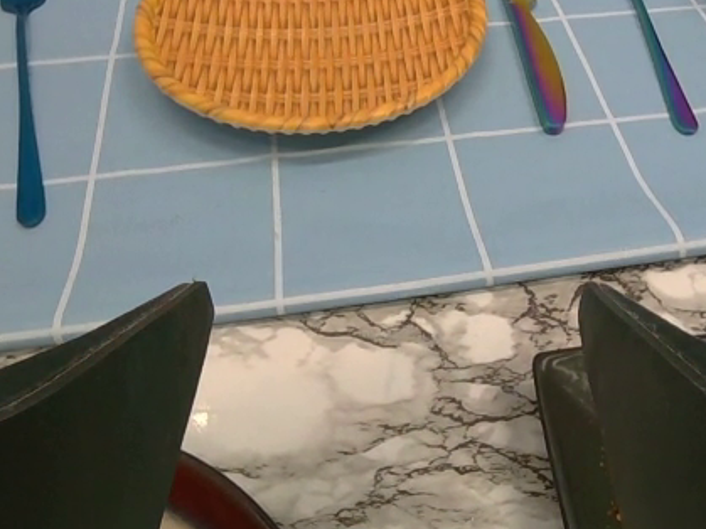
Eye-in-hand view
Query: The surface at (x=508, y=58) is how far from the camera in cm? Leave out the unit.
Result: 33.6
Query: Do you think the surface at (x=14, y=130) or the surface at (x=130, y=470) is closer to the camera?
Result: surface at (x=130, y=470)
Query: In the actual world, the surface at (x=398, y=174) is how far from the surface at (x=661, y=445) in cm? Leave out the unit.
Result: 21.1
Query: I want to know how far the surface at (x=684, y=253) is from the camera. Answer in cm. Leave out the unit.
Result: 26.1
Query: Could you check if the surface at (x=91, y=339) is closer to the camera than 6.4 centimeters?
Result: no
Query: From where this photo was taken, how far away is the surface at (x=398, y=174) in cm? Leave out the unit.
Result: 29.7
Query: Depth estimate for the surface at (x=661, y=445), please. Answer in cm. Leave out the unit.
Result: 9.9
